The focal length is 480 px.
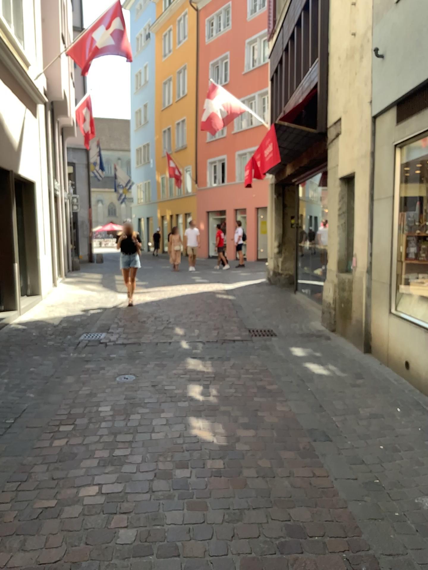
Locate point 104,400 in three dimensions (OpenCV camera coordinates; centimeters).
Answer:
(-91, 97, 396)

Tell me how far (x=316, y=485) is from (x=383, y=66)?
12.8 feet

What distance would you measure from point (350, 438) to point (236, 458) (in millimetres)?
856

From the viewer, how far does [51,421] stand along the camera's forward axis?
11.7 feet

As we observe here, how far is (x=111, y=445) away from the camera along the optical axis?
3123 millimetres

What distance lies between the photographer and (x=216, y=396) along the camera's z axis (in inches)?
160

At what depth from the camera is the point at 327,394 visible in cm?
414

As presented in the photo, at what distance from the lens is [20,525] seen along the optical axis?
2.30m

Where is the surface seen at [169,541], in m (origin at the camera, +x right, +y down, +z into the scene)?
(-0.20, 1.15, 2.15)

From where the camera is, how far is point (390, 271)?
4.76m

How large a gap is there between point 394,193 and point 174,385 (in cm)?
276

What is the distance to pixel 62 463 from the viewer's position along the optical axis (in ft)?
9.53

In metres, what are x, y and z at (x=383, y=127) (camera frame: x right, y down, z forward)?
(1.67, -1.55, 4.77)

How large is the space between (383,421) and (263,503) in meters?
1.46

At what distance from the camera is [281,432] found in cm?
335

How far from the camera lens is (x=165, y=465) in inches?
112

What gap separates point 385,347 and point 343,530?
2859 millimetres
